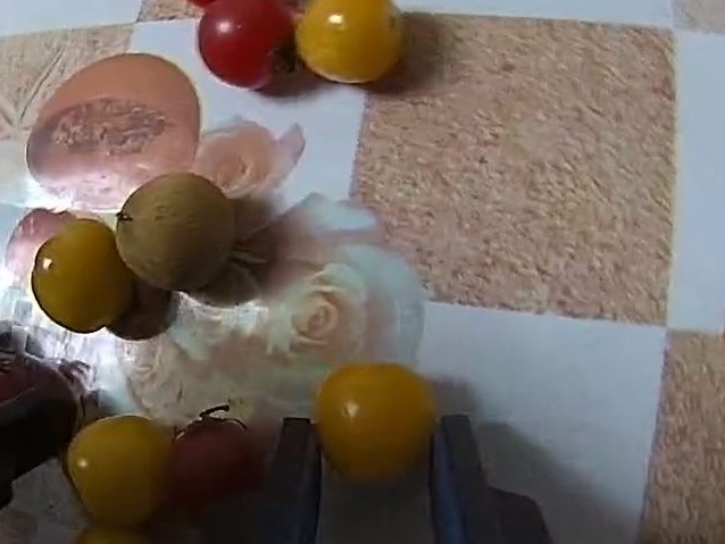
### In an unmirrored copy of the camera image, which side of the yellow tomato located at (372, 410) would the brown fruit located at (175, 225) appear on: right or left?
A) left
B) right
A

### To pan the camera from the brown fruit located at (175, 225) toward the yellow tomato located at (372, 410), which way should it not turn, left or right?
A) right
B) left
B

